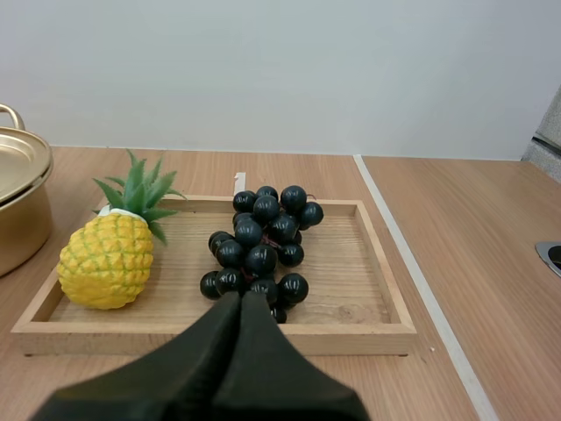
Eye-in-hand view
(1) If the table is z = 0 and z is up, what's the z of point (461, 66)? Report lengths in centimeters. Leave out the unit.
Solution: 13
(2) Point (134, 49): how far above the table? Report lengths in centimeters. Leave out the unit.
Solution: 13
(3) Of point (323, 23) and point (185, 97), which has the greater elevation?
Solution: point (323, 23)
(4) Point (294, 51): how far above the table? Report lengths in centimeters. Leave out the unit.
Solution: 14
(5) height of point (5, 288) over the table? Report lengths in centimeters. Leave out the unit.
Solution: 0
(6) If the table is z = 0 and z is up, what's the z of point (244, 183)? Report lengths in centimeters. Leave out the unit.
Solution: 0
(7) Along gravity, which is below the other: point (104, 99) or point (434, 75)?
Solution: point (104, 99)
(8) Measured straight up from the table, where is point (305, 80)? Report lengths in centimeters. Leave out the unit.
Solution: 10
